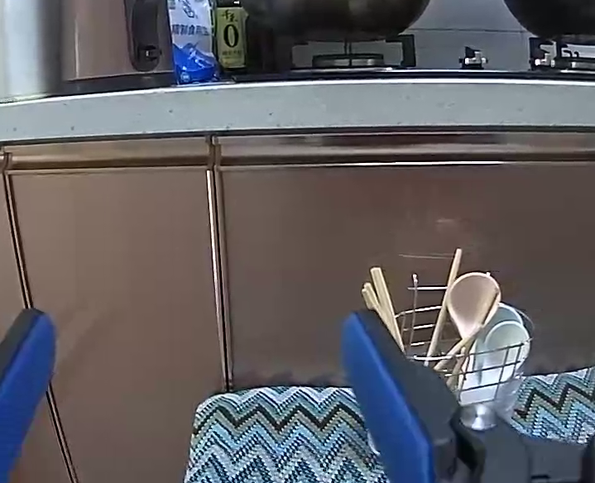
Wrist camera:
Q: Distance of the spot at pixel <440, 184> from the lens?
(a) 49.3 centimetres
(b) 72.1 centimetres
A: (a) 49.3 centimetres
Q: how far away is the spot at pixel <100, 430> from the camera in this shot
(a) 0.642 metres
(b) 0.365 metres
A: (a) 0.642 metres
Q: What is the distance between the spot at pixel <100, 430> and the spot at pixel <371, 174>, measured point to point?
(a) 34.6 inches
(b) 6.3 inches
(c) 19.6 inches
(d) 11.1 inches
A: (c) 19.6 inches
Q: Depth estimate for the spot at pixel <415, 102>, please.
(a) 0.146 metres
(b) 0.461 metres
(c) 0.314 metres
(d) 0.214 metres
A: (b) 0.461 metres
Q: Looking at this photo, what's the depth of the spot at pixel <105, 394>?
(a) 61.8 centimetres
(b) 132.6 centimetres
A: (a) 61.8 centimetres
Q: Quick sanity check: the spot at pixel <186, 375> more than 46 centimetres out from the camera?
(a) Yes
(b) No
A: (a) Yes
